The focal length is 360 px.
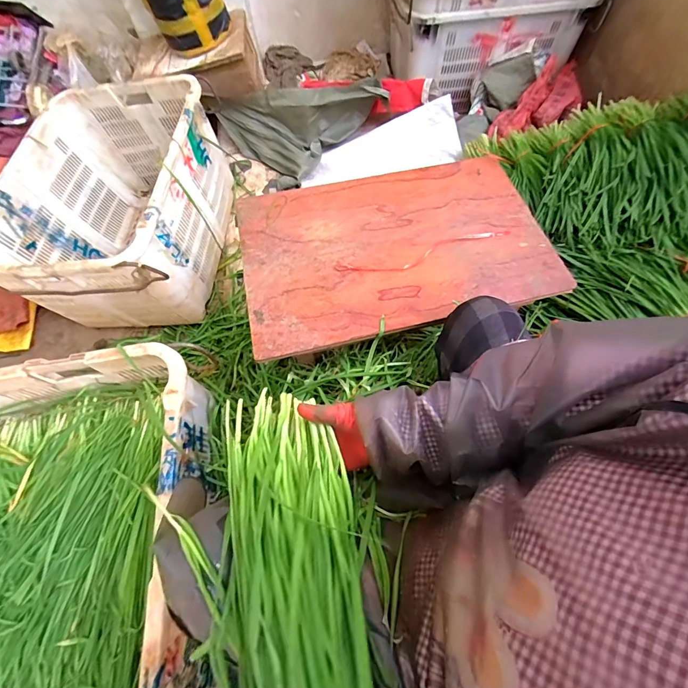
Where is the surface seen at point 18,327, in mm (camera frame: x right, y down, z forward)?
(-936, -51, 1084)

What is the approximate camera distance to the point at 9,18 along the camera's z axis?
133.5 cm

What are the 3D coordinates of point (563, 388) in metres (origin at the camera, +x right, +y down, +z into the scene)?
(0.201, 0.040, 0.320)

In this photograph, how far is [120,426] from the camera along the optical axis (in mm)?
721

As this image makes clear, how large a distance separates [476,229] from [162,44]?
1.499 meters

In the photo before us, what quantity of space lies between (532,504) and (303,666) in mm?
211

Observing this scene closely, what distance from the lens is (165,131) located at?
4.002 ft

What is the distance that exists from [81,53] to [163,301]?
120.3cm

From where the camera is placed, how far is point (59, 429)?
2.379 ft

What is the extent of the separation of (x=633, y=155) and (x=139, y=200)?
1.617 meters

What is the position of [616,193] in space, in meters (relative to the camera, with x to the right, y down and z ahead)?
(0.660, -0.363, 0.821)

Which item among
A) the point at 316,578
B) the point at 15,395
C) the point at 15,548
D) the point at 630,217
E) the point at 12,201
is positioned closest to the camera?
the point at 316,578

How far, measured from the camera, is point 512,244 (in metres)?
0.684

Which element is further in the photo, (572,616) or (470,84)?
(470,84)

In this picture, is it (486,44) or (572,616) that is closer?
(572,616)

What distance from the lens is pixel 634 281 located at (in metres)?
0.800

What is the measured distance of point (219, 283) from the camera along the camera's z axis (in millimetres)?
1165

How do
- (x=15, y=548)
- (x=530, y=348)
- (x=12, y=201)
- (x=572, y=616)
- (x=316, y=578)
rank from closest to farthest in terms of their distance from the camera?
(x=572, y=616) < (x=316, y=578) < (x=530, y=348) < (x=15, y=548) < (x=12, y=201)

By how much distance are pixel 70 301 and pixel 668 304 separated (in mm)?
1460

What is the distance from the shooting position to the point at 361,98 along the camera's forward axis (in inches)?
48.51

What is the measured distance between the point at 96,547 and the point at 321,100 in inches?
54.48

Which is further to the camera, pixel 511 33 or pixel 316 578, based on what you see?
pixel 511 33

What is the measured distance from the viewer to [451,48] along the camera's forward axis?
1209mm
